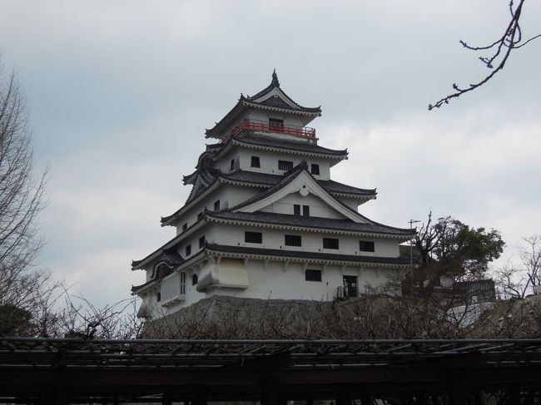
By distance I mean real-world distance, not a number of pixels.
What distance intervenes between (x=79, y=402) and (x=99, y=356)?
8.25 metres

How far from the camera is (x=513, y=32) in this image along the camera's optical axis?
4.31 metres

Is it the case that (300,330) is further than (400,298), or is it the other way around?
(400,298)

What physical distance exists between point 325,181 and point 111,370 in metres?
32.8

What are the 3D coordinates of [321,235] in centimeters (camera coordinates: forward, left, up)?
(3656, -304, -198)

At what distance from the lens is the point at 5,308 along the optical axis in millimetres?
12453

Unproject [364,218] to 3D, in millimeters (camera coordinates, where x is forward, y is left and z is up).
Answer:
(38250, -5817, -982)

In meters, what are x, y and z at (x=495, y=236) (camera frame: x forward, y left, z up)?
(48.72, -17.81, -2.70)

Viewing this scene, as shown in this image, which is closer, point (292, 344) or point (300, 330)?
point (292, 344)

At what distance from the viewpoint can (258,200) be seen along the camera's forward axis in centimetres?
3550

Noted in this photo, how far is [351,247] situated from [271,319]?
23.8 m

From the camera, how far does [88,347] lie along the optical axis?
834 centimetres

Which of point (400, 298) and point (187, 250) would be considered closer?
point (400, 298)

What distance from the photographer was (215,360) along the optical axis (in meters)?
9.49

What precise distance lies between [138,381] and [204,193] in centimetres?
2951

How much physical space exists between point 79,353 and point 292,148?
3291cm

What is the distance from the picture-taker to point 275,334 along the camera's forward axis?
12.5m

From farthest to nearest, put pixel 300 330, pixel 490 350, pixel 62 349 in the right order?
pixel 300 330
pixel 490 350
pixel 62 349

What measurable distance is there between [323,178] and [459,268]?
35.1ft

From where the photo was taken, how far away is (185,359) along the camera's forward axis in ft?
30.6

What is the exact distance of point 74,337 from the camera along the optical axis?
8945 millimetres

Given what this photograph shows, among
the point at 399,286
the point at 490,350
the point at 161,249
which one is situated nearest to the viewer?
the point at 490,350

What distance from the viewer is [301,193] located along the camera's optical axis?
122ft
